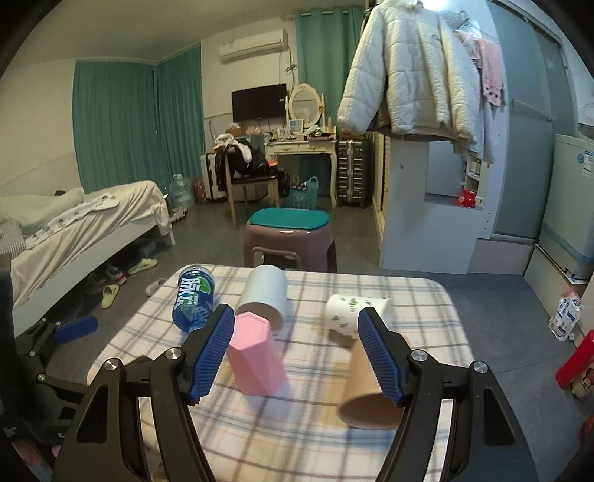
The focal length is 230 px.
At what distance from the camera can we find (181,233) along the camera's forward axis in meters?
2.018

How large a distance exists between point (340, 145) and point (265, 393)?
2267 millimetres

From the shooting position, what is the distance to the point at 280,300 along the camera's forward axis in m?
0.320

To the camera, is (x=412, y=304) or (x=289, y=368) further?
(x=412, y=304)

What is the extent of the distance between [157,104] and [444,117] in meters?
3.990

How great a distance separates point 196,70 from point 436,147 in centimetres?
332.6

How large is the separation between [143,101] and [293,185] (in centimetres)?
297.2

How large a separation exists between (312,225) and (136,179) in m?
3.289

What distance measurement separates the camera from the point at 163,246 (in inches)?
70.03

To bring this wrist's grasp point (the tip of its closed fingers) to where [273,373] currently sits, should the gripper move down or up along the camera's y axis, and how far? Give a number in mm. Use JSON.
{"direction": "down", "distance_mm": 103}

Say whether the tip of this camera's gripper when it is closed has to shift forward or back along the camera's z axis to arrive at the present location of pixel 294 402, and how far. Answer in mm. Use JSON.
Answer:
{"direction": "forward", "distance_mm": 97}

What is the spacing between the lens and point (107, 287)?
1.146 metres

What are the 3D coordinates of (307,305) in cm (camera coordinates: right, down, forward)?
(1.8, 9.5, 37.9)

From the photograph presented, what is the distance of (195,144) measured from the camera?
2.953 m

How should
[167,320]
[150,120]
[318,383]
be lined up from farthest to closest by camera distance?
1. [150,120]
2. [167,320]
3. [318,383]

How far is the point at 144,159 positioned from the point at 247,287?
369.0 centimetres

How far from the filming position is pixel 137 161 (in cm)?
268.3

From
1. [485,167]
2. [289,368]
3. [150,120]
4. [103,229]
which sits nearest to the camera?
[289,368]

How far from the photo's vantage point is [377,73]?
69.9 cm

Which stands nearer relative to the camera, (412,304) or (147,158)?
(412,304)

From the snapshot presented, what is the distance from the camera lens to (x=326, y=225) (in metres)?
0.821

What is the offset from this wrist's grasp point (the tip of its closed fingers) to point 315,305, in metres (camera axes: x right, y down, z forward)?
(0.030, 0.059, 0.248)

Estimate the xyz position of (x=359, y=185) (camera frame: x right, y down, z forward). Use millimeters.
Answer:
(648, -656, 2243)

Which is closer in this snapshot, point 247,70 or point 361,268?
point 361,268

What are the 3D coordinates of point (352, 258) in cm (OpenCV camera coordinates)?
(36.9, 6.4, 148.9)

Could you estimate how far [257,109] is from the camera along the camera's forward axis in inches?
95.77

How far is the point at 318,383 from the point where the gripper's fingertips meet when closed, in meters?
0.178
